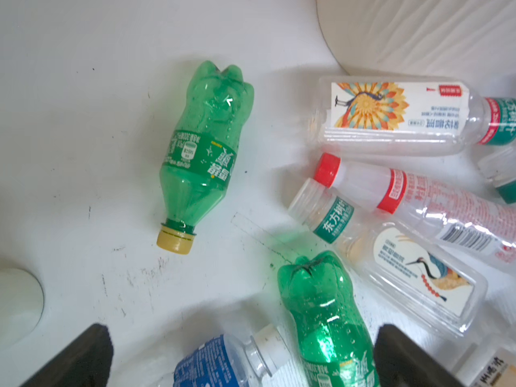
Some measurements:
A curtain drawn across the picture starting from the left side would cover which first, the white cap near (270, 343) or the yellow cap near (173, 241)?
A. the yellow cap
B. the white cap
A. the yellow cap
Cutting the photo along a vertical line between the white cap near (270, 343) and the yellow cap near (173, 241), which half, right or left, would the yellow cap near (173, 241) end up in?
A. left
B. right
A. left
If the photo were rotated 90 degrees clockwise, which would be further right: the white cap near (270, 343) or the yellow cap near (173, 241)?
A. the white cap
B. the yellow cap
B. the yellow cap
